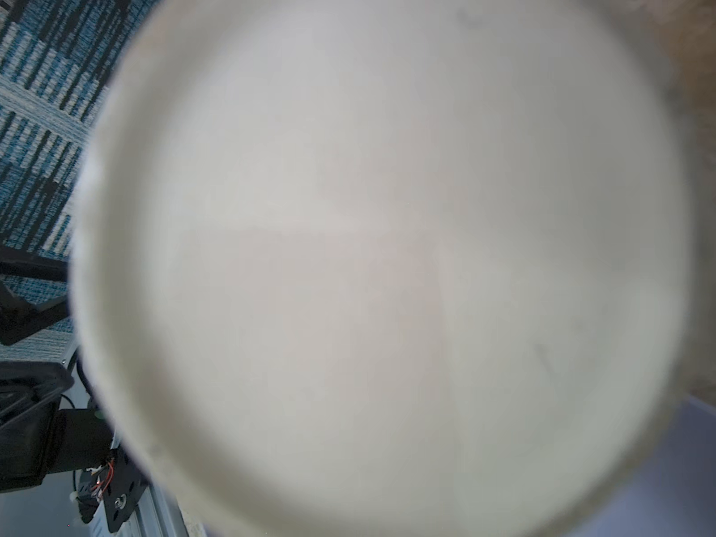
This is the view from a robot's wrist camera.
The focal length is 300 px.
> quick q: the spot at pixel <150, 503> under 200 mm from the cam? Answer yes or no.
no
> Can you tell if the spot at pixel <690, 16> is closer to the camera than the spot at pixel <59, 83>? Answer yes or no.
yes
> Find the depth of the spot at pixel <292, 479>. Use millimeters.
roughly 57 mm
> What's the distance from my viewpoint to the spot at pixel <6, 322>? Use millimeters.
roughly 163 mm
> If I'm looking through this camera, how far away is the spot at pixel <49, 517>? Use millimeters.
roughly 397 mm
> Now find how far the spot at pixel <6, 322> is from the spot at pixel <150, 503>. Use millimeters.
roughly 246 mm
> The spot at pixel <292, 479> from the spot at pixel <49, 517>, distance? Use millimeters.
roughly 618 mm
